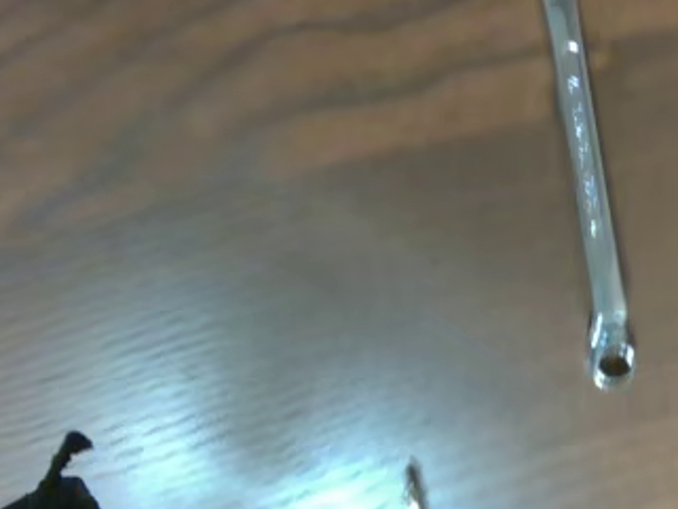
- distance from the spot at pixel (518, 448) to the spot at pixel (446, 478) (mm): 29
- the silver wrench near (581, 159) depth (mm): 215
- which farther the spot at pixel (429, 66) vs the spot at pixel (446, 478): spot at pixel (446, 478)
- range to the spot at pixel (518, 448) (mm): 243
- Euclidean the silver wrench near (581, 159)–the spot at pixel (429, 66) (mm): 57
